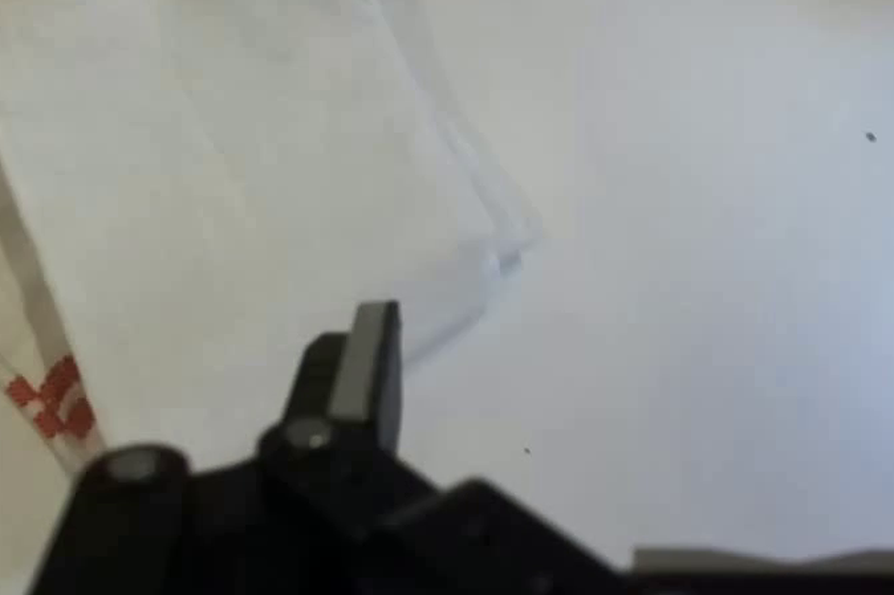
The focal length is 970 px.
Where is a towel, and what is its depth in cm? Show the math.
Location: (240, 134)
Opposite edges: (40, 253), (447, 90)
Size in pixels = √((447 - 40)² + (253 - 90)²) = 438 px
True size ≈ 16.4 cm
Depth = focal length × true size / size in pixels = 970 × 16.4 / 438 = 36.3 cm
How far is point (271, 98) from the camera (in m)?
0.379
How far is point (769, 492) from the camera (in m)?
0.353
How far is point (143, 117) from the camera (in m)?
0.366
